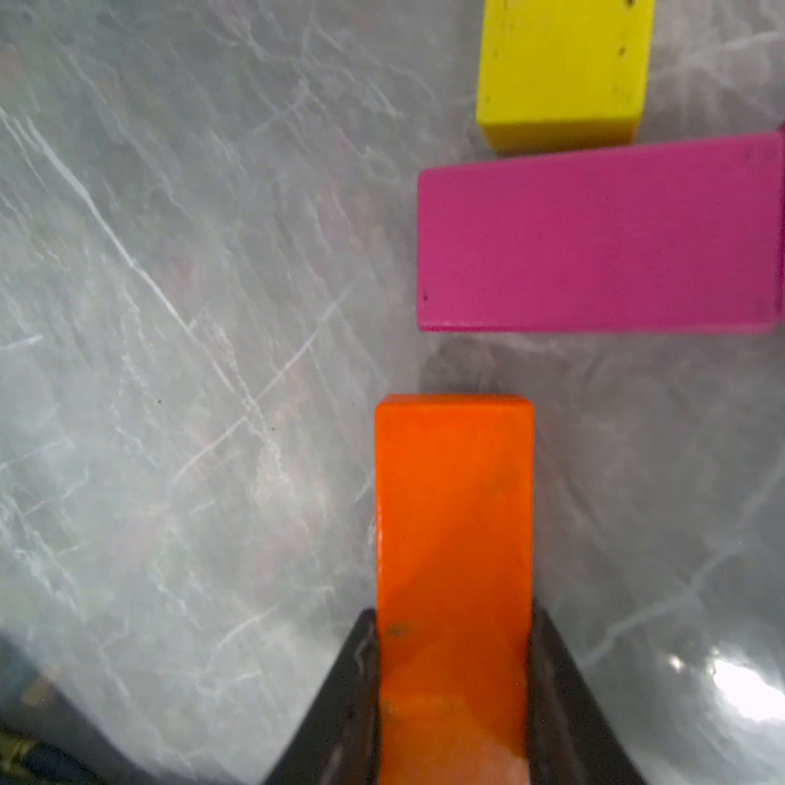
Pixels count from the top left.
fingertip-to-glossy orange block at (x=453, y=516) distance: 0.033 m
wrist-cam vertical offset from the tool axis to the yellow block at (x=563, y=67): up 0.099 m
gripper approach offset of the yellow block at (x=563, y=67): 0.022 m
